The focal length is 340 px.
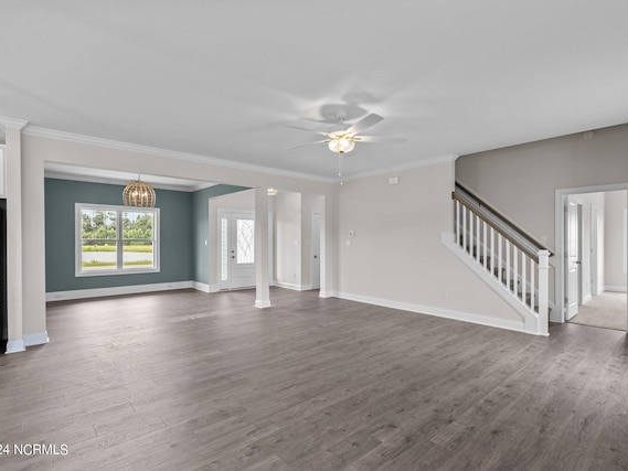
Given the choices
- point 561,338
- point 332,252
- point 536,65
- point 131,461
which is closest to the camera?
point 131,461

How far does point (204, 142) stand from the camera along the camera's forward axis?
4.86m

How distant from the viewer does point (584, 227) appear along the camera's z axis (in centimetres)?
626

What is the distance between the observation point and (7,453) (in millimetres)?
2149

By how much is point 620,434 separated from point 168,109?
475cm

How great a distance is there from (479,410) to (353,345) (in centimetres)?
177

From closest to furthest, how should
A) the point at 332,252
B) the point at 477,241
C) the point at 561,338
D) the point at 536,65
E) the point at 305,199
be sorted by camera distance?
1. the point at 536,65
2. the point at 561,338
3. the point at 477,241
4. the point at 332,252
5. the point at 305,199

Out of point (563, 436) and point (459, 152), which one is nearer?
point (563, 436)

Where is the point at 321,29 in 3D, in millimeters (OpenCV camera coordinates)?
(53, -1365, 2234)

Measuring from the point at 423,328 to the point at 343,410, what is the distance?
2748 millimetres

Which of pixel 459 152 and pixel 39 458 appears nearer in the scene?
pixel 39 458

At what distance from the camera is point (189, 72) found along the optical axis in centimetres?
284

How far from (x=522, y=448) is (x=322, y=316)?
3878 millimetres

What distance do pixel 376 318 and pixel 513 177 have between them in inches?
132

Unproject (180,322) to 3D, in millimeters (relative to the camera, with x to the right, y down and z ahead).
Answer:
(-2117, 1386, 5427)

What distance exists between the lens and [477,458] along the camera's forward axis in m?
2.03

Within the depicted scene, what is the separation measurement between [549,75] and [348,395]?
10.5ft

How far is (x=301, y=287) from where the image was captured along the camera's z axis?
349 inches

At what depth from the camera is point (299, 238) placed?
29.7 feet

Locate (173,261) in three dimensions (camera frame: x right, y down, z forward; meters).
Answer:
(-3.69, 0.70, 9.00)

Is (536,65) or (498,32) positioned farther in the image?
(536,65)

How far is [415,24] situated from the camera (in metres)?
2.17

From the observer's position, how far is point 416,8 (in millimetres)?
2010
